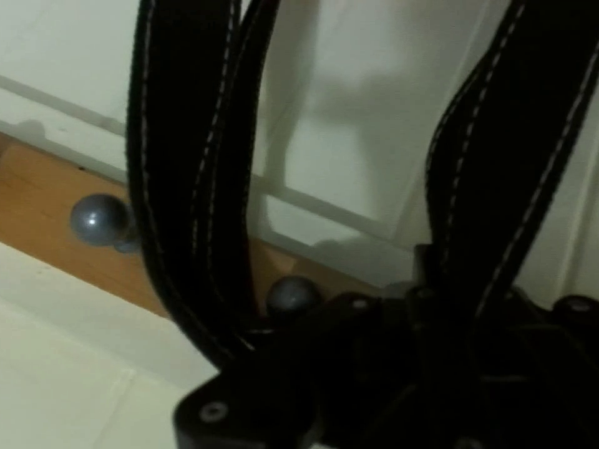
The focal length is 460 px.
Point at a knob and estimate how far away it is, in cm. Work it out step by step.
Location: (102, 217)
Edge pixels: (100, 246), (113, 195)
Apparent size = √((113 − 100)² + (246 − 195)²) = 53 px
Physical size ≈ 1.9 cm
Depth = focal length × physical size / apparent size = 460 × 1.9 / 53 = 16.5 cm
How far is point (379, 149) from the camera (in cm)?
24.1
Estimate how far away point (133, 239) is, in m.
0.178
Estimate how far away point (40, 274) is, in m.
0.197
